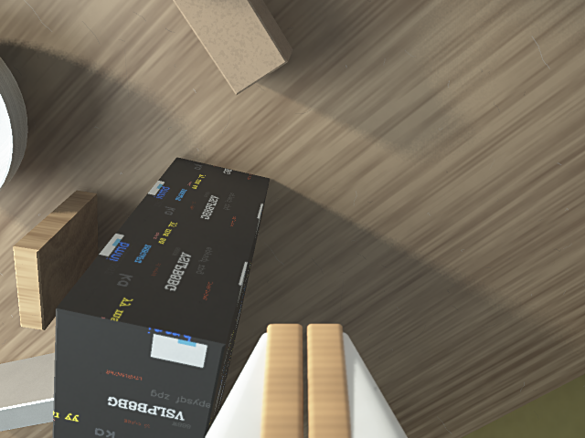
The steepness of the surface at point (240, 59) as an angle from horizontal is 0°.
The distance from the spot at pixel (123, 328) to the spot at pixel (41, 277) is 10.9 cm.
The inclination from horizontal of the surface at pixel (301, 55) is 0°.
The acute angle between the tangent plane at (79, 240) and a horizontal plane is 90°.
